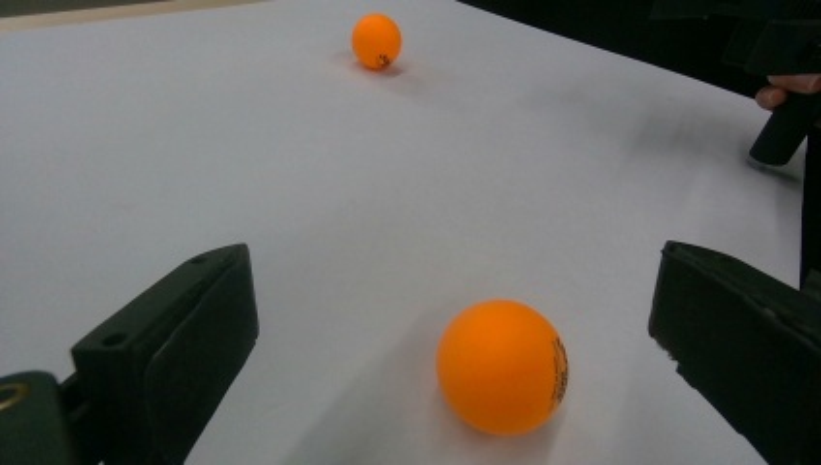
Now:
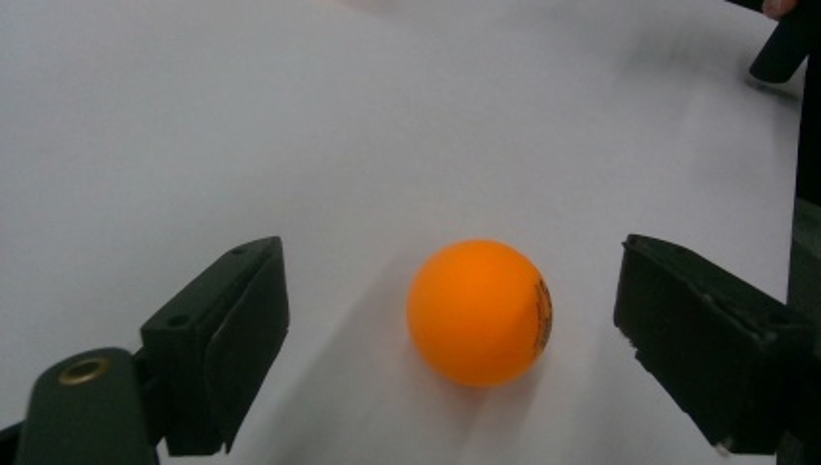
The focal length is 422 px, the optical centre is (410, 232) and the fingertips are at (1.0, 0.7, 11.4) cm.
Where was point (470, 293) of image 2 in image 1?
[493, 345]
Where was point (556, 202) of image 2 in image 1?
[572, 268]
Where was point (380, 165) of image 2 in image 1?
[407, 229]
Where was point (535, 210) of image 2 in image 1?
[552, 274]
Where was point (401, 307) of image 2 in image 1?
[426, 360]
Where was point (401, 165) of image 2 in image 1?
[427, 230]
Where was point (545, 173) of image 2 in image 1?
[561, 241]
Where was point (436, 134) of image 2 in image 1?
[460, 202]
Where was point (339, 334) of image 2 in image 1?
[367, 383]
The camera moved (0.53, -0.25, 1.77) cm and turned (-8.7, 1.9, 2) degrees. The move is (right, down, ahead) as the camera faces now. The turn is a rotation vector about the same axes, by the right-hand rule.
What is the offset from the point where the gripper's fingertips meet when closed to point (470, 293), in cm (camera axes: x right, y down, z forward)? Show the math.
Same point in image 1: (493, 345)
Lens distortion: small
Without the rotation = (493, 345) rotated by (8.7, -1.9, -2) degrees = (479, 275)
Parallax in y = 275 − 293 = -18 px
Pixels from centre = 275 − 232 = 43 px
Depth = (focal length × move down − pixels from centre × move ahead) ÷ parallax = (422 × (-0.25) − 43 × 1.77) ÷ (-18) = (-105.5 − 76.11) ÷ (-18) = -181.61 ÷ (-18) = 10.1 cm
Right of the camera = (x − centre x) × depth ÷ focal length = (470 − 410) × 10.1 ÷ 422 = 1.4 cm
Down from the camera = (y − centre y) × depth ÷ focal length = (293 − 232) × 10.1 ÷ 422 = 1.5 cm
Offset = (right, down, depth) − fingertips = (1.4, 1.5, 10.1) − (1.0, 0.7, 11.4) = (0.4, 0.8, -1.3) cm
Would closing now pinch that exact spot? yes
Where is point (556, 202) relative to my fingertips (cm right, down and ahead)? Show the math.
Same point in image 1: (572, 268)
Lens distortion: small
Without the rotation = (572, 268) rotated by (8.7, -1.9, -2) degrees = (556, 198)
Parallax in y = 198 − 202 = -4 px, too small to triangulate
Estimated depth ≈ 18.6 cm
Right of the camera = (x − centre x) × depth ÷ focal length = (556 − 410) × 18.6 ÷ 422 = 6.4 cm
Down from the camera = (y − centre y) × depth ÷ focal length = (202 − 232) × 18.6 ÷ 422 = -1.3 cm
Offset = (right, down, depth) − fingertips = (6.4, -1.3, 18.6) − (1.0, 0.7, 11.4) = (5.4, -2.0, 7.2) cm
Would closing now pinch that exact spot? no
